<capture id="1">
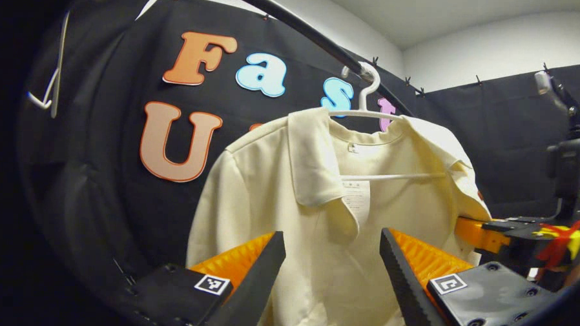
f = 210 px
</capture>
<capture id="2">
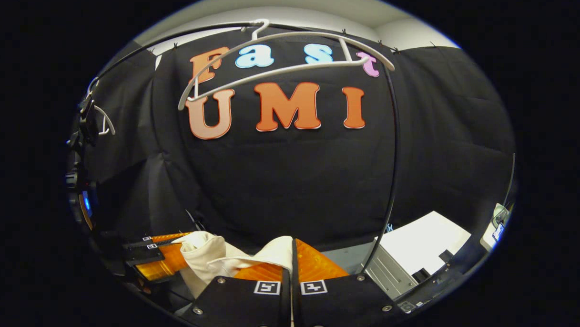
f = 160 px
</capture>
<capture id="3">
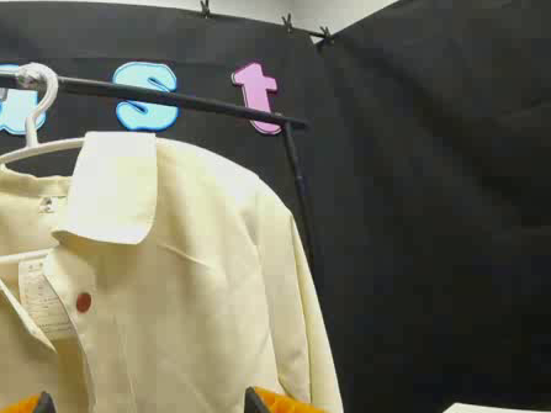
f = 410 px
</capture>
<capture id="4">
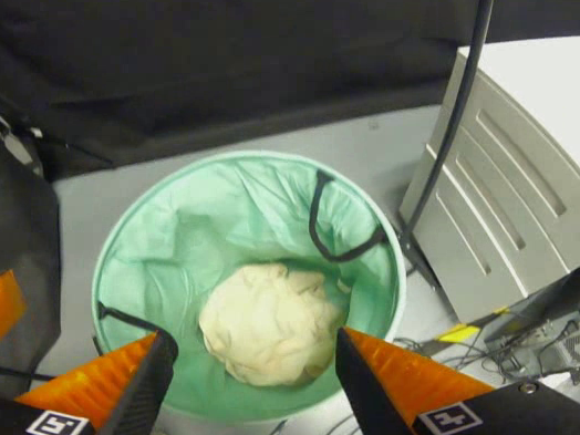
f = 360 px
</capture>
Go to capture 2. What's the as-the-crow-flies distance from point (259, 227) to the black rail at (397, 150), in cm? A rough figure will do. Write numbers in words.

ninety-eight centimetres

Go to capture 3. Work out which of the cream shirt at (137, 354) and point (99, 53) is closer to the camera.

the cream shirt at (137, 354)

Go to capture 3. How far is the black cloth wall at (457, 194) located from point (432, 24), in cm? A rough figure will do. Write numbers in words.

seventy-three centimetres

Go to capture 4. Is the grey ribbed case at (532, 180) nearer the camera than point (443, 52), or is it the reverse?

the grey ribbed case at (532, 180)

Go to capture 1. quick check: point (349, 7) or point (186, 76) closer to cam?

point (186, 76)

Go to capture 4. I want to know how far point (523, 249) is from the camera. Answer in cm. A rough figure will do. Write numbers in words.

fifty-five centimetres

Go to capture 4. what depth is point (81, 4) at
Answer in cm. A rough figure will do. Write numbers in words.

fifty-six centimetres

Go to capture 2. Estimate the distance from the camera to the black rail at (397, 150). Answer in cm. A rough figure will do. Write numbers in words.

forty-three centimetres

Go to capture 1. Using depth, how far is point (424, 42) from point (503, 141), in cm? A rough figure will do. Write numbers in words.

one hundred seventy-five centimetres

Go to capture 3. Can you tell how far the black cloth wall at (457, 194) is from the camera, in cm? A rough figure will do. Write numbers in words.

one hundred twenty-four centimetres

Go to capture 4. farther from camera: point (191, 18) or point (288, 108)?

point (288, 108)

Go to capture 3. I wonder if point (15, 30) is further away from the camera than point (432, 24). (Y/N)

N

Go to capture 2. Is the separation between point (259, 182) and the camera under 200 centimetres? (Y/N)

Y

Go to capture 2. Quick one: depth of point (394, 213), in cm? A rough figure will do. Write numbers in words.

one hundred seven centimetres

